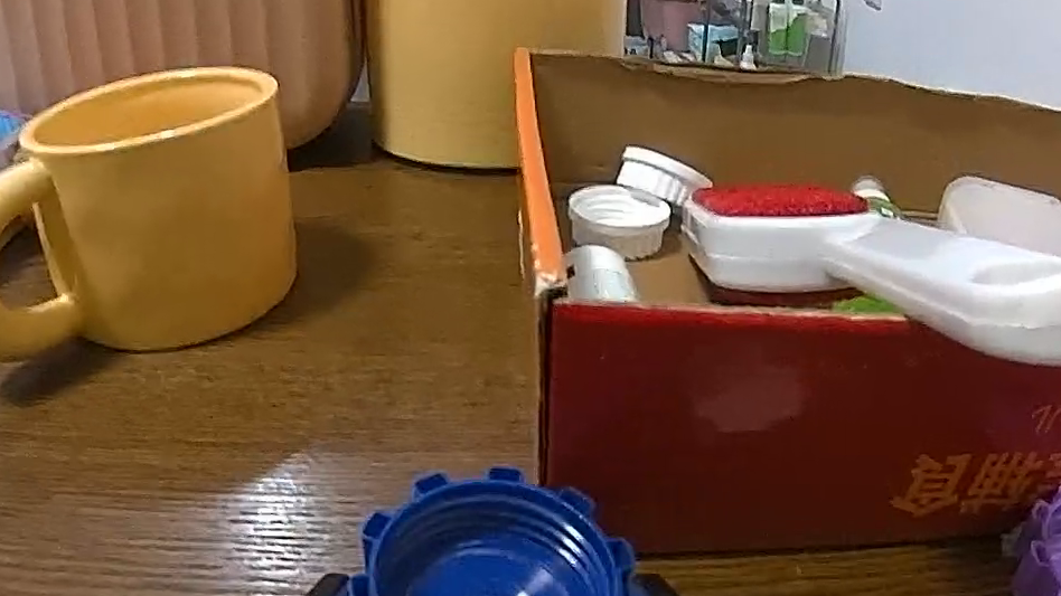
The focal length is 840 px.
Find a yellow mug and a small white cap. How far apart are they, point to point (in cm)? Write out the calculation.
Yellow mug: pixel (153, 186), depth ≈ 24.3 cm
Small white cap: pixel (608, 216), depth ≈ 32.5 cm
Offset in the image plane ≈ 15.2 cm
Depth offset = 32.5 - 24.3 = 8.2 cm
Distance = sqrt(offset in the image plane^2 + depth offset^2) = sqrt(15.2^2 + 8.2^2) = 17.3 cm
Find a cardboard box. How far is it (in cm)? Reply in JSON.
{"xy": [713, 427], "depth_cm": 17.2}
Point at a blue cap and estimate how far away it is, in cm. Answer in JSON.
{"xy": [489, 594], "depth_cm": 15.9}
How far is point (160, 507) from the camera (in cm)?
21.4
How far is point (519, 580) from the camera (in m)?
0.161
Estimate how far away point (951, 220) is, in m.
0.297
